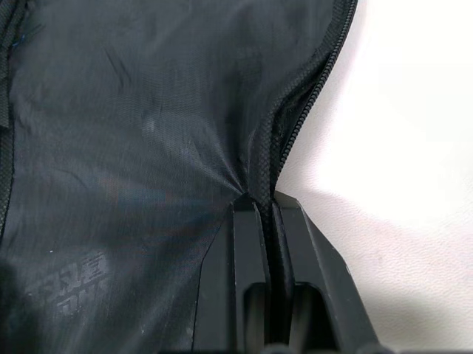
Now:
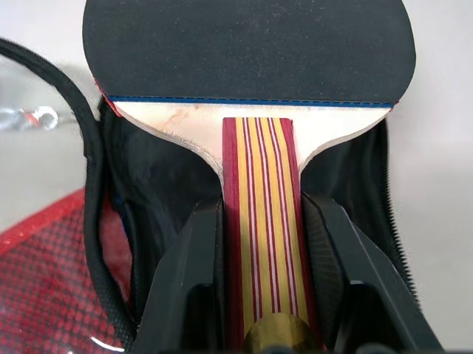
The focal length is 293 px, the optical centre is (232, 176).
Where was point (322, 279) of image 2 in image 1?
on the gripper
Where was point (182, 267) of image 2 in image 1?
on the gripper
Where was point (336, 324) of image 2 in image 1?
on the gripper
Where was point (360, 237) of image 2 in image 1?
on the gripper
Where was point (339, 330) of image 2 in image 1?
on the gripper
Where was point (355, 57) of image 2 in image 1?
out of view
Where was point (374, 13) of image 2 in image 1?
out of view
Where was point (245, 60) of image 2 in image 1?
out of view
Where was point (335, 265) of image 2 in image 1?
on the gripper
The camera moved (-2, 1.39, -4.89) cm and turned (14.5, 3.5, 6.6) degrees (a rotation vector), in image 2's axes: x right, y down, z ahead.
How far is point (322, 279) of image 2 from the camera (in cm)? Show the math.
In image 1: it moves with the camera, so can't triangulate
Estimated depth ≈ 6.7 cm
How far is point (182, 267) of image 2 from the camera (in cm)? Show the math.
In image 1: it moves with the camera, so can't triangulate
Estimated depth ≈ 6.2 cm
